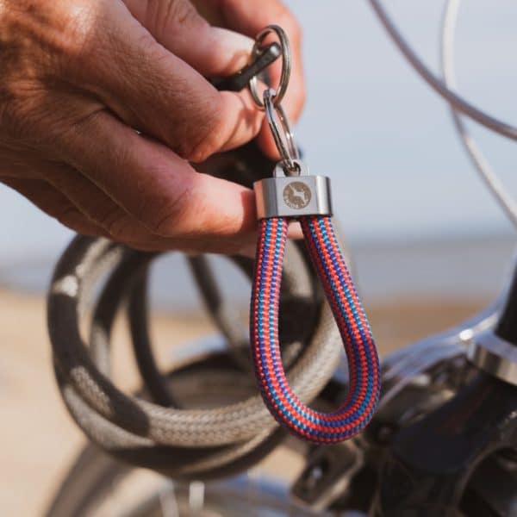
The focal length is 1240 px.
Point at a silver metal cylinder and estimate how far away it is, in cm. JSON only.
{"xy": [293, 195], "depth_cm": 37.5}
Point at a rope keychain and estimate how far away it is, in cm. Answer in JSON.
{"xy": [329, 270], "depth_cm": 37.4}
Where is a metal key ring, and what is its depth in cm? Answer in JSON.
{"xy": [277, 131], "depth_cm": 38.4}
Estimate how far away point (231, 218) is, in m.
0.386
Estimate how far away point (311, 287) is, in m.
0.470
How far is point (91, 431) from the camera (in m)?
0.479
